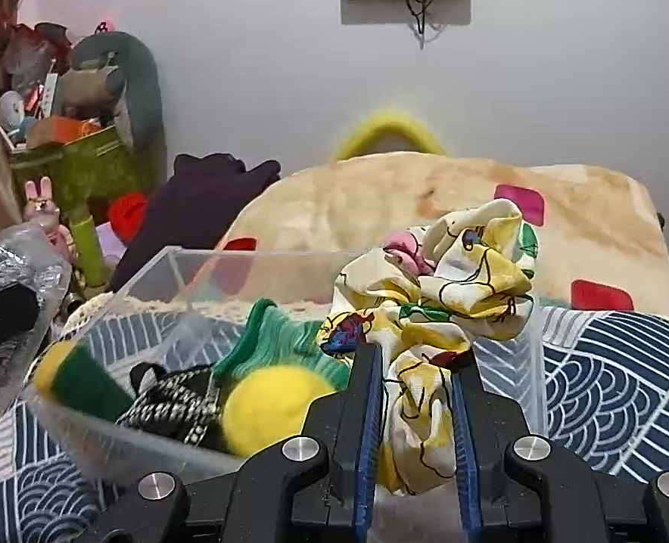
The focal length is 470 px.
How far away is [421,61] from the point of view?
53.71 inches

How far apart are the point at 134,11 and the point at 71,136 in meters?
0.58

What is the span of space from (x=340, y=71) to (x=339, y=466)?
154.0 centimetres

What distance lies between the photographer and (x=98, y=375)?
22.4 cm

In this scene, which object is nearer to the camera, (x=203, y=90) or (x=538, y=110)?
(x=538, y=110)

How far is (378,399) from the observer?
102 millimetres

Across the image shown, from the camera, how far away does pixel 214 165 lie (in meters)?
0.96

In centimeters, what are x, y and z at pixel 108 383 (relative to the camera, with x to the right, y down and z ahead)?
(-12.5, 6.1, 23.1)

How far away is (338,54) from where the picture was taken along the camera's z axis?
142.3cm

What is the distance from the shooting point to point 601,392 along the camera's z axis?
0.728 feet

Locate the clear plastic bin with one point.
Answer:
(161, 280)

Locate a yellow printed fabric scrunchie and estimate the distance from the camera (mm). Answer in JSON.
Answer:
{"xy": [452, 291], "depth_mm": 130}

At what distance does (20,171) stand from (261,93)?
970mm

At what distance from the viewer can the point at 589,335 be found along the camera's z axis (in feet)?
0.86

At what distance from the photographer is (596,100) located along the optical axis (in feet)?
4.10

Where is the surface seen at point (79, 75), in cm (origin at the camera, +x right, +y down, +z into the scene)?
(-102.3, -72.9, 151.1)

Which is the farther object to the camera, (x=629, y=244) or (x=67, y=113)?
(x=67, y=113)

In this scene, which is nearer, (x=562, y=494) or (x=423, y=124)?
(x=562, y=494)

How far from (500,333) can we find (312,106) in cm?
153.4
